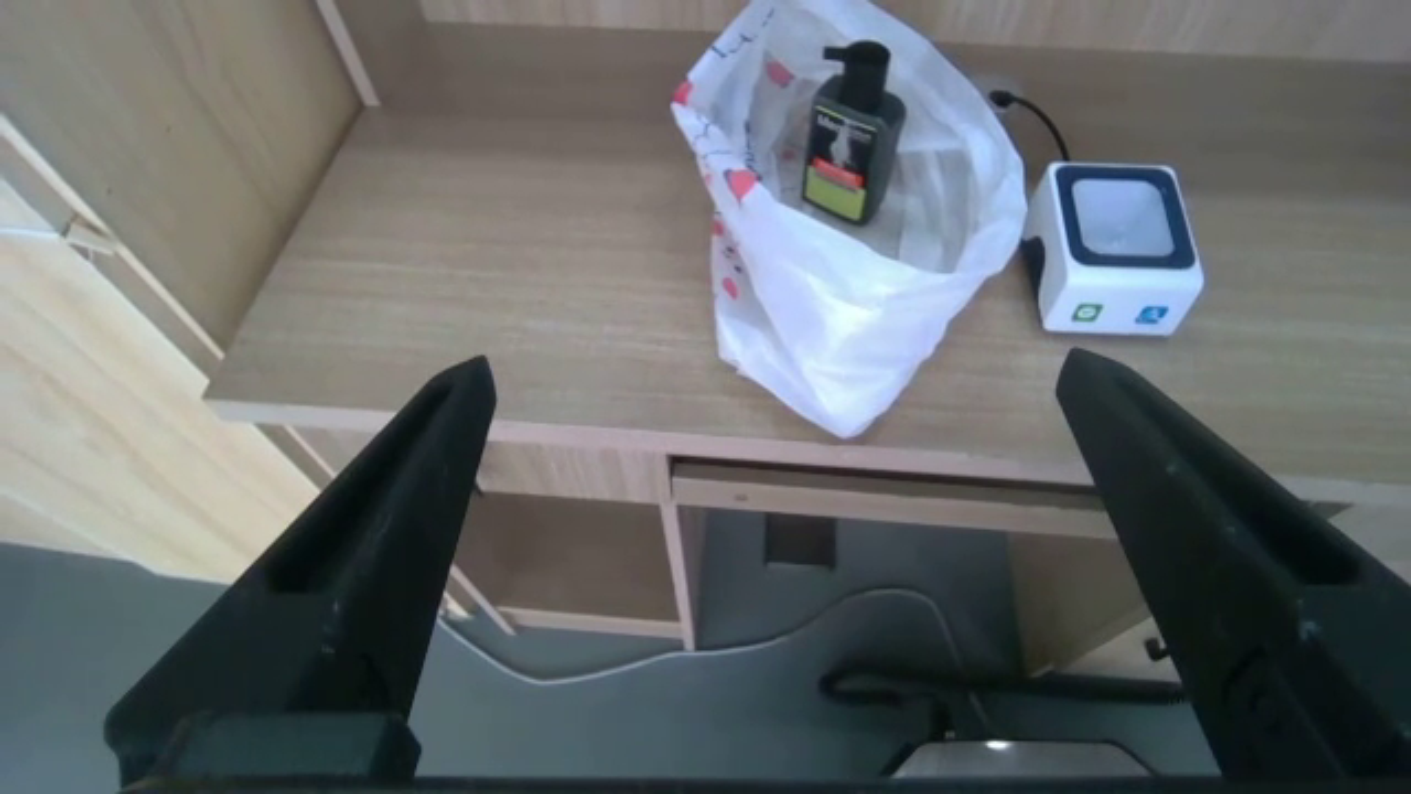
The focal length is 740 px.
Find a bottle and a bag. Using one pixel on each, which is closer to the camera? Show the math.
Bottle: pixel (860, 113), depth ≈ 49.6 cm
Bag: pixel (841, 296), depth ≈ 40.3 cm
Depths: 40.3 < 49.6
Closer to the camera: bag
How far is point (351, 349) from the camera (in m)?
0.511
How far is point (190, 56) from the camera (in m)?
0.487
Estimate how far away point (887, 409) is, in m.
0.459
